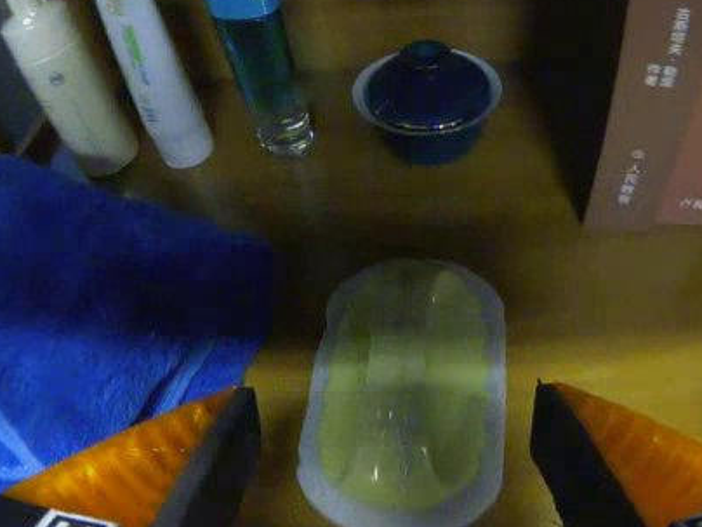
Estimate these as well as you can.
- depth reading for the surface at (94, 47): 30.0 centimeters
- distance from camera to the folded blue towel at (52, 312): 20.3 centimeters
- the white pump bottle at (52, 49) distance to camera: 26.3 centimeters
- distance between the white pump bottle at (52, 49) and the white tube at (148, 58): 6.0 centimeters
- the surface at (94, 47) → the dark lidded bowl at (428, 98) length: 20.8 centimeters
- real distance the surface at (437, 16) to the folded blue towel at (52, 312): 29.6 centimeters
